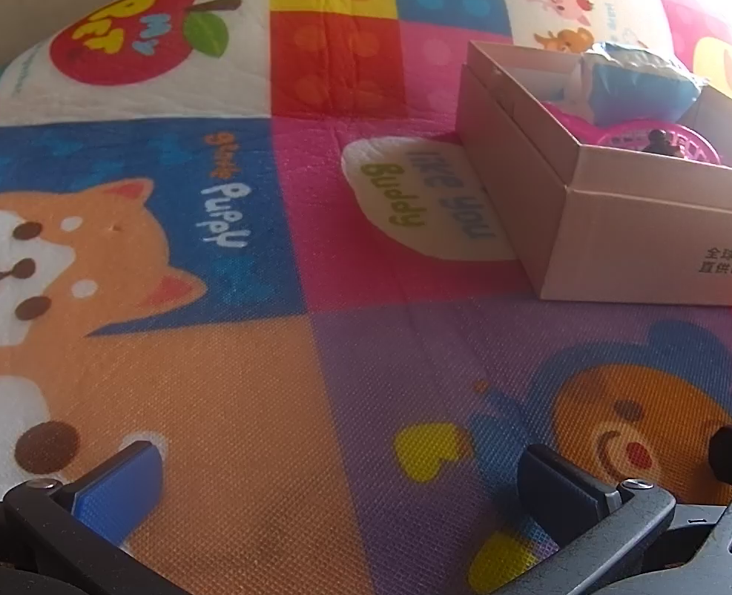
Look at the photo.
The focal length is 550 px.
Prompt: Along the viewing direction, how far away is point 421,580 in m?
Response: 0.127 metres

Prompt: What is the distance between the camera and point 383,464 in m?
Response: 0.157 metres

Prompt: Which one is more in the foreground, point 30,102 or point 1,24?
Response: point 30,102

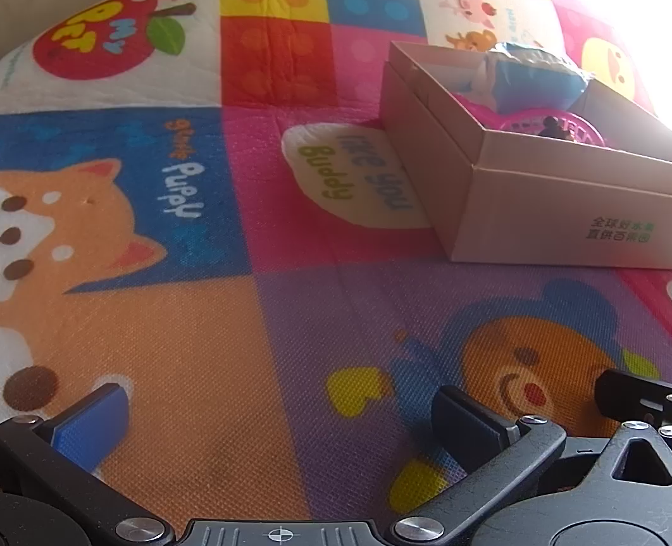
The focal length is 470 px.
Prompt: Along the viewing direction, how far away is point 491,18 in m?
Response: 0.450 metres

Prompt: What is the distance between the camera and point 572,55 in m?
Response: 0.487 metres

Prompt: Which one is more in the foreground, point 600,485 or point 169,353?
Response: point 600,485

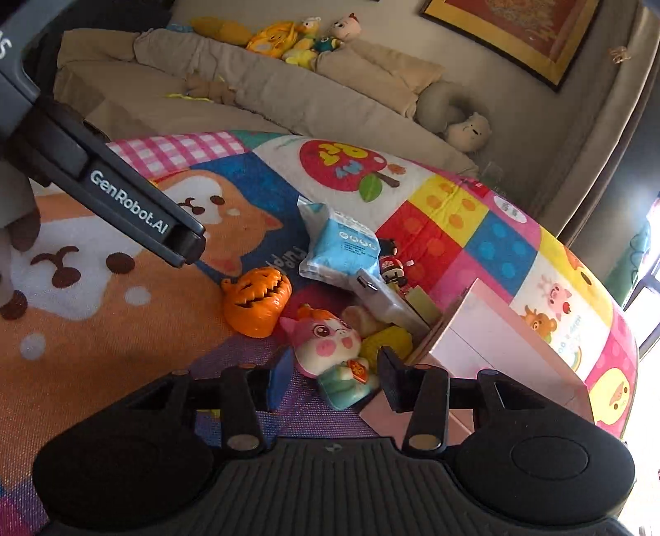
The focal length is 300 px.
Prompt: Along the viewing direction, how far away is point 210,156 in m?
Response: 0.338 metres

Prompt: What is the distance between the camera and point 146,77 in m?
Response: 1.062 metres

Prompt: Which one is more in the foreground, point 376,65 or point 203,318?
Response: point 203,318

